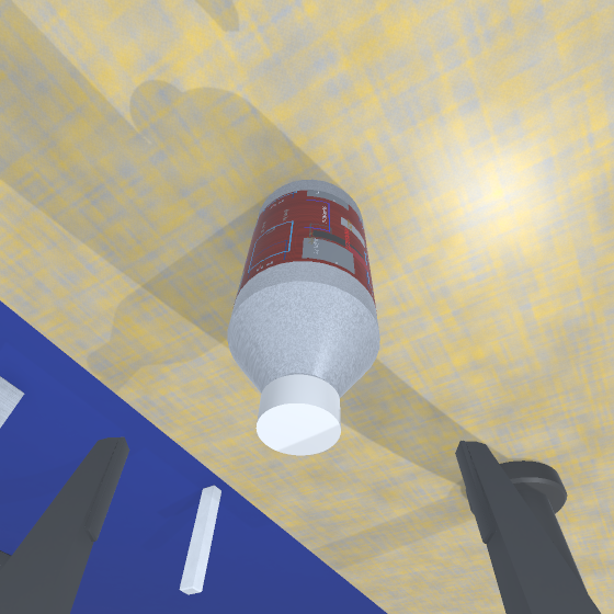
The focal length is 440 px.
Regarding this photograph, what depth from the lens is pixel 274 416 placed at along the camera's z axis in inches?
5.92

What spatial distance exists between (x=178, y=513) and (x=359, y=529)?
5.457 feet

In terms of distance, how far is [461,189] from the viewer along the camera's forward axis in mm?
252

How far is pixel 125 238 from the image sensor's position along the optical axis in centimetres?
27.9

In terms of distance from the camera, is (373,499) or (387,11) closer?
(387,11)

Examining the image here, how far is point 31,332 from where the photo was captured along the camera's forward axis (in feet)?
4.182

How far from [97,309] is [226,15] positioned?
21.1cm

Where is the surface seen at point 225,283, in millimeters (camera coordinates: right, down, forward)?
(-56, -16, 298)

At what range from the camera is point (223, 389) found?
1.198 ft

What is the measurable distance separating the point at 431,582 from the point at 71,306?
57.5cm

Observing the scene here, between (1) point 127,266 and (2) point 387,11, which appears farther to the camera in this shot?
(1) point 127,266

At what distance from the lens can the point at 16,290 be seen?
30.8cm

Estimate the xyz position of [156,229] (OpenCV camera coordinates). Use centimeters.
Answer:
(-9.5, -4.9, 27.5)

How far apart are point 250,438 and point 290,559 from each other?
2.081 m

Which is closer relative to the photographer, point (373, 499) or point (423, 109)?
point (423, 109)

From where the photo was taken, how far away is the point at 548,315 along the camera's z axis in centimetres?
30.6

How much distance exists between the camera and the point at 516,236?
0.269m
